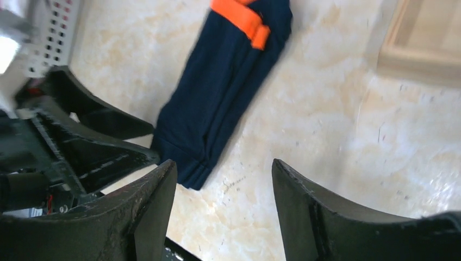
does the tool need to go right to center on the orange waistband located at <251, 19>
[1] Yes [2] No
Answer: [1]
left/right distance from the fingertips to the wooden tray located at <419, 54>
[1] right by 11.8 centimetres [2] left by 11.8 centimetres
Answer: [1]
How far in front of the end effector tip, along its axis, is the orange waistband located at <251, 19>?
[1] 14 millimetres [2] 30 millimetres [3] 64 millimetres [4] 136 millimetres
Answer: [4]
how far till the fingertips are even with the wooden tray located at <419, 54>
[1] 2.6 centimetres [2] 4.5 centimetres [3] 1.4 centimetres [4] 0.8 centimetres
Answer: [2]
